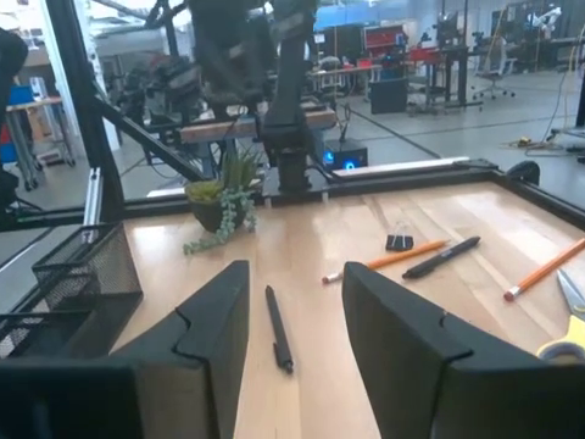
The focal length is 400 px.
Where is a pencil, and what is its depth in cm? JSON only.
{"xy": [577, 248], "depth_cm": 46.2}
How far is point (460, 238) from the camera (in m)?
0.530
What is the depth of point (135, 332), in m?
0.421
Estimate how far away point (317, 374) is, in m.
0.331
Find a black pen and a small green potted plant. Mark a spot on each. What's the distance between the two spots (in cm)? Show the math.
Black pen: at (417, 272), depth ≈ 45.2 cm
Small green potted plant: at (219, 196), depth ≈ 62.6 cm
Offset in the image plane ≈ 26.3 cm
Depth offset = 62.6 − 45.2 = 17.4 cm
Straight-line distance = √(offset in the image plane² + depth offset²) = √(26.3² + 17.4²) = 31.5 cm
